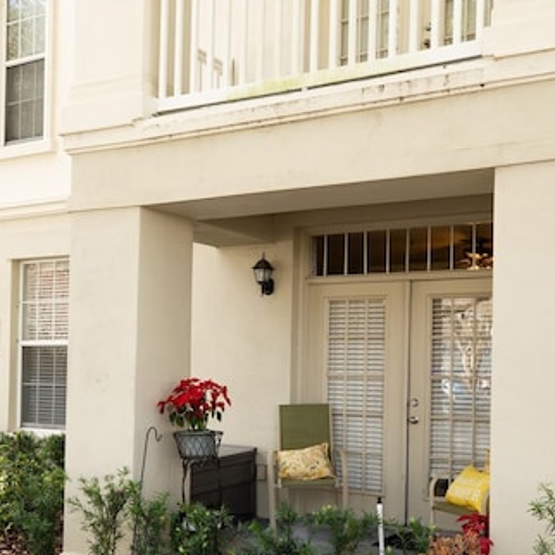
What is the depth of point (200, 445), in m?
6.03
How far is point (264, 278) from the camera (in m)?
7.67
